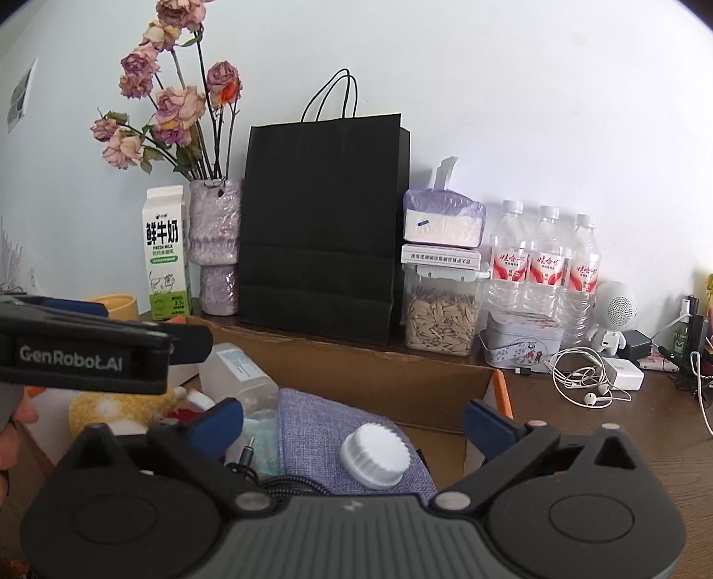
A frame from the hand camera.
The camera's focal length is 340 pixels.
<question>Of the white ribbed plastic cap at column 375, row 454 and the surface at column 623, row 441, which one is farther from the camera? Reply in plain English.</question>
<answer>The white ribbed plastic cap at column 375, row 454.</answer>
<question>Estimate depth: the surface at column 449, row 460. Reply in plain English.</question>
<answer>Around 24.2 centimeters.</answer>
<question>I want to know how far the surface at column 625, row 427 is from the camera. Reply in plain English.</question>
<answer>That's 26.8 centimeters.</answer>
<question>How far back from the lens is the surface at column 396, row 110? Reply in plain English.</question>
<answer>The surface at column 396, row 110 sits about 51.4 centimeters away.</answer>
